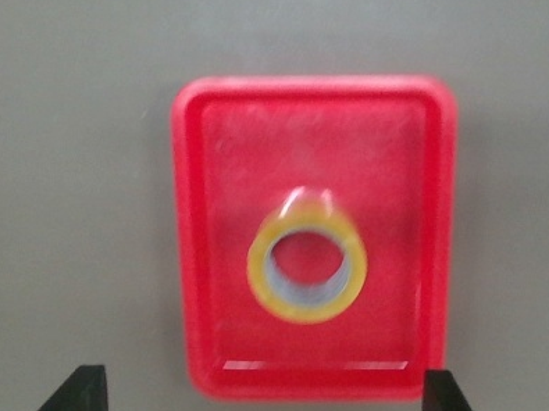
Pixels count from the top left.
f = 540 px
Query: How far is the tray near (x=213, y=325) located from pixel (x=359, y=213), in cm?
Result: 19.7 centimeters.
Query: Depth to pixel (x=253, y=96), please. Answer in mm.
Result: 509 millimeters.
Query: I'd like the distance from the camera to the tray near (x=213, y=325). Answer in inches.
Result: 23.0 inches.
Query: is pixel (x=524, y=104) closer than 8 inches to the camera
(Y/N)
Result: N.
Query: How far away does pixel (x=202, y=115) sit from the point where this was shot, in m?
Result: 0.524 meters.
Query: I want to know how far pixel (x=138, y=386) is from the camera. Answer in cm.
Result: 61.2 centimeters.
